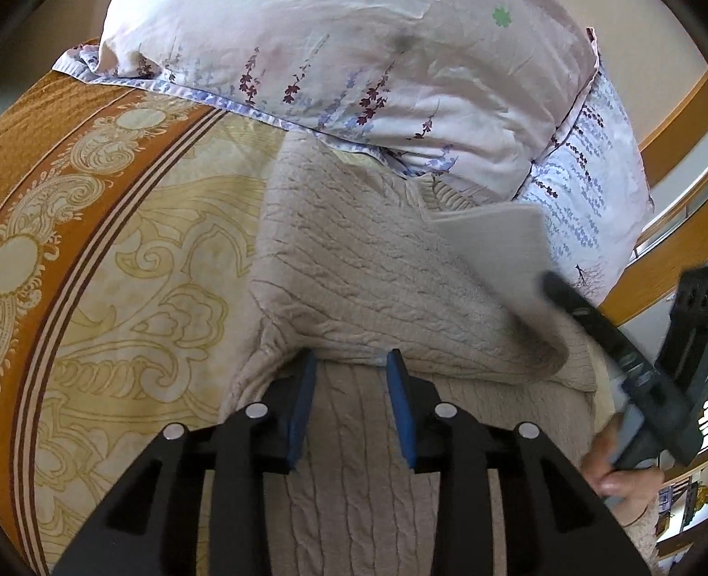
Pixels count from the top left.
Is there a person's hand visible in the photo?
Yes, a hand can be seen at the lower right.
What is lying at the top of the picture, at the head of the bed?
White pillows with a floral print
Let me know the depth of the pillows seen at (x=353, y=74). (Unit: cm)
17
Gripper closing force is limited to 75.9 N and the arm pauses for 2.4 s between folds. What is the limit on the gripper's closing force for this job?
The gripper's closing force is limited to 75.9 N.
which of the knitted sweater seen at (x=353, y=266) and the patterned bedspread seen at (x=124, y=266) does the camera see from farther away
knitted sweater
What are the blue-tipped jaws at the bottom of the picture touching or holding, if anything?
A beige cable-knit garment
